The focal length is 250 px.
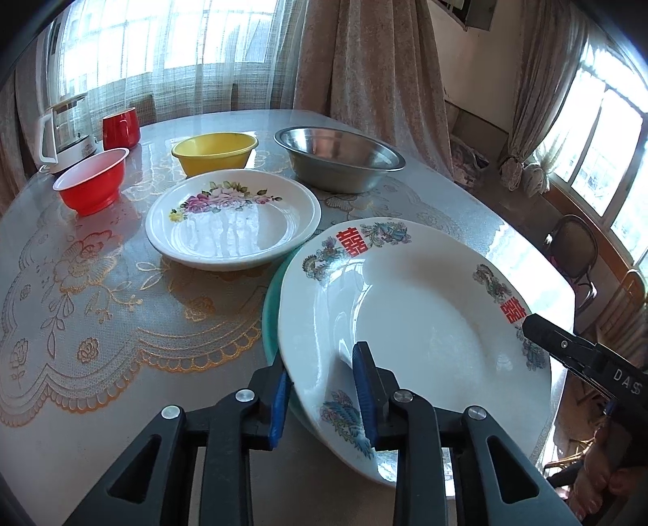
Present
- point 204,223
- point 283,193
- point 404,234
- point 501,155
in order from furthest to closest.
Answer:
point 501,155 → point 283,193 → point 204,223 → point 404,234

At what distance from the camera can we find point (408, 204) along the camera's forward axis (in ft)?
1.050

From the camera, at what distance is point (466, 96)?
1440 millimetres

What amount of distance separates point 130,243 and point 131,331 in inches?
3.97

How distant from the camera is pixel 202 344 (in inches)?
5.40

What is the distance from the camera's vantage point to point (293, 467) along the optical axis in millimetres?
101

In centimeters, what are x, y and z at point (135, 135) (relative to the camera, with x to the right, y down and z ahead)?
(-38.5, -30.3, 33.5)

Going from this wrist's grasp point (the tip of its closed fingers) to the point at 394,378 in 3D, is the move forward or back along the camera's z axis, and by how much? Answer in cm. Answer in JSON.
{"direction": "back", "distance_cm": 4.2}

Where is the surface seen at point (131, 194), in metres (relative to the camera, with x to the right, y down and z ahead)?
(-0.242, -0.112, 0.234)

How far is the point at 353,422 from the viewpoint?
0.092 metres

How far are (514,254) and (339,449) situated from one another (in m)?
0.389

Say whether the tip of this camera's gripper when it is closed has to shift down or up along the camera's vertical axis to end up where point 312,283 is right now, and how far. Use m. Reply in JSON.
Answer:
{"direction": "up", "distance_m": 0.034}

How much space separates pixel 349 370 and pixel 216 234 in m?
0.159

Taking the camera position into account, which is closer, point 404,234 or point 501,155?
point 404,234

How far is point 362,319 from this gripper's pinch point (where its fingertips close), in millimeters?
36

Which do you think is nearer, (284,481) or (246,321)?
(284,481)

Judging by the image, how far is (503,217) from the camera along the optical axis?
1.625 meters

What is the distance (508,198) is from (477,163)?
381 mm

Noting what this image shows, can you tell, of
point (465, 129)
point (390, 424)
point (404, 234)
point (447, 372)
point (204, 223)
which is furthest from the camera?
point (465, 129)

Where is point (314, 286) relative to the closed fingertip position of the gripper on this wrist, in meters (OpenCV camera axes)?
(-0.004, -0.032, 0.006)

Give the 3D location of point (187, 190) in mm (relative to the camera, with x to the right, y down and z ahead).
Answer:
(-137, -94, 215)

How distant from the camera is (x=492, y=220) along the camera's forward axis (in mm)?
372

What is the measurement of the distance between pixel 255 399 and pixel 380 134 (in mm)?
1081

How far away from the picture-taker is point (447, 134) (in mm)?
1117

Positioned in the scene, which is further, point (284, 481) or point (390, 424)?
point (284, 481)

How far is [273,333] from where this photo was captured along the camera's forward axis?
12.2cm
